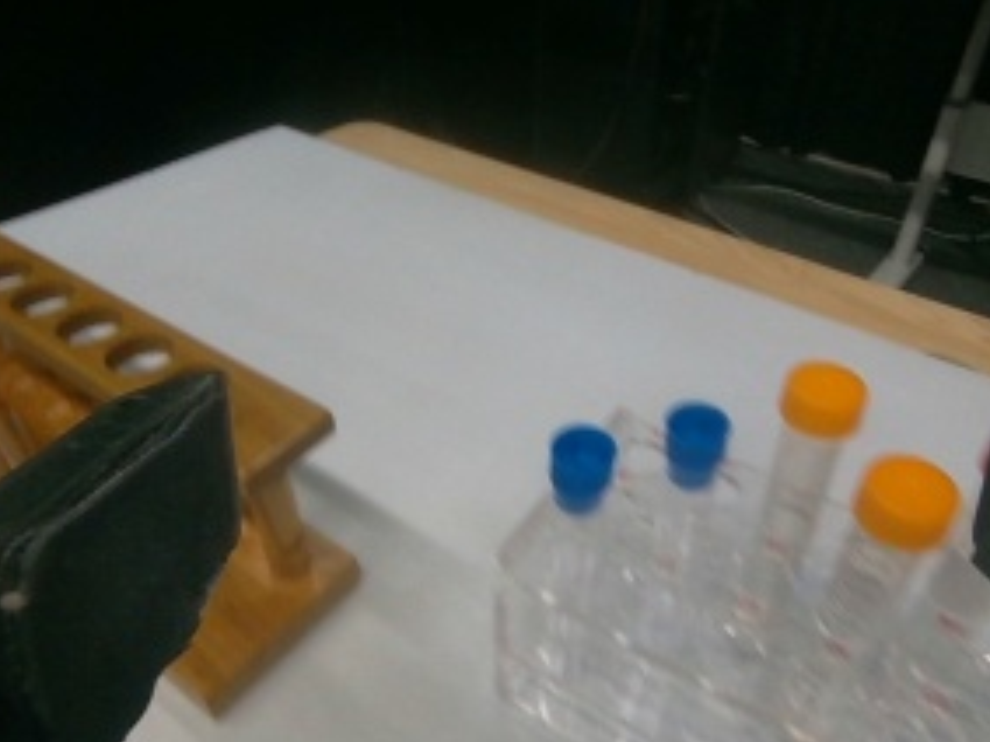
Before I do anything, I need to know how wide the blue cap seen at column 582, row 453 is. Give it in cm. Around 1.5 cm
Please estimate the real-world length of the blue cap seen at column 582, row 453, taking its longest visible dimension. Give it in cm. Around 2.1 cm
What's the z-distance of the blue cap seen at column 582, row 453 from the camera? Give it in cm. Around 18.3 cm
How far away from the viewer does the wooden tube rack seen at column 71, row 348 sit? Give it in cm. Around 26.0 cm
